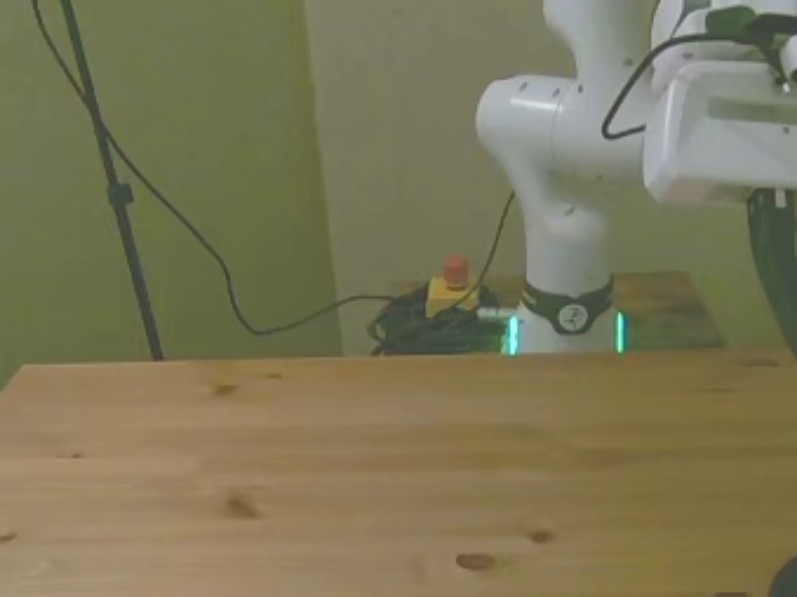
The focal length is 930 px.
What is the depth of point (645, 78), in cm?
65.8
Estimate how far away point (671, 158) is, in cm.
53.1
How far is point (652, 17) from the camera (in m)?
0.627
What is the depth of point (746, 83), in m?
0.546
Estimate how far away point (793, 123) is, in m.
0.548
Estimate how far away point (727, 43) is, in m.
0.539
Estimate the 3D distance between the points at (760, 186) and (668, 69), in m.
0.093
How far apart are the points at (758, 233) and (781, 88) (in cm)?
8.7
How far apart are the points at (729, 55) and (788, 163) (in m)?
0.072
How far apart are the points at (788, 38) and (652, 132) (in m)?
0.092
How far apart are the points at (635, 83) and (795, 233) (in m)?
0.199
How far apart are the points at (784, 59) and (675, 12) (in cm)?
9.7
